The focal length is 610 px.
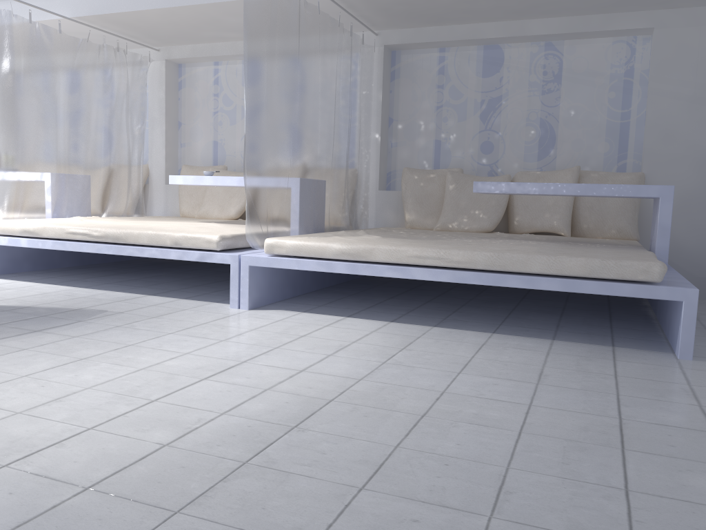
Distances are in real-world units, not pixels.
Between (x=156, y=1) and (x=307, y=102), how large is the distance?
166cm

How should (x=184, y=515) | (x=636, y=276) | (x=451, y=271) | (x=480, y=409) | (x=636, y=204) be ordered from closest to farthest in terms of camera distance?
(x=184, y=515) → (x=480, y=409) → (x=636, y=276) → (x=451, y=271) → (x=636, y=204)

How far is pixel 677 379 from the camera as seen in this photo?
7.42 feet

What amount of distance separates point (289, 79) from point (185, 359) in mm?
2069

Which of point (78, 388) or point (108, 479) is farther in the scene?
point (78, 388)

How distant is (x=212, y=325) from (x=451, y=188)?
247 centimetres

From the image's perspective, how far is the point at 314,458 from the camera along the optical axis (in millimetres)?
1468

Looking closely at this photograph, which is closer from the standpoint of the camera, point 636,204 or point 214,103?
point 636,204

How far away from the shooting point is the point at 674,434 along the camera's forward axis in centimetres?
170

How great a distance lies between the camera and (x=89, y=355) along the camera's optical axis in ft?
7.59

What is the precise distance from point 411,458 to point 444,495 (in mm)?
188

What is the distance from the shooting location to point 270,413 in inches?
69.5

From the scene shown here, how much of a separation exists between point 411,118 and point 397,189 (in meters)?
0.61

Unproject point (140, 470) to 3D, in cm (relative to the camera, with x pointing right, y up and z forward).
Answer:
(-48, -46, 137)

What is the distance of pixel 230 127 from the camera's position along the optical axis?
230 inches

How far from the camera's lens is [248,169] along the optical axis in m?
3.39

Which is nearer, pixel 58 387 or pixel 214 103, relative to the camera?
pixel 58 387

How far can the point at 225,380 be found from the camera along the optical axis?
206cm

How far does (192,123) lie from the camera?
600cm

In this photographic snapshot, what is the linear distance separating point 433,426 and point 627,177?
3.36m

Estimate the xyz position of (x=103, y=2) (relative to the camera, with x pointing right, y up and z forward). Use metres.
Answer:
(-1.95, 2.06, 4.79)

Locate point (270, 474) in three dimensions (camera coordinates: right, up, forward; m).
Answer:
(-0.19, -0.47, 1.38)

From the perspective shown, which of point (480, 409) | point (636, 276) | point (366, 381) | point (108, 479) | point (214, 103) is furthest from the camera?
point (214, 103)
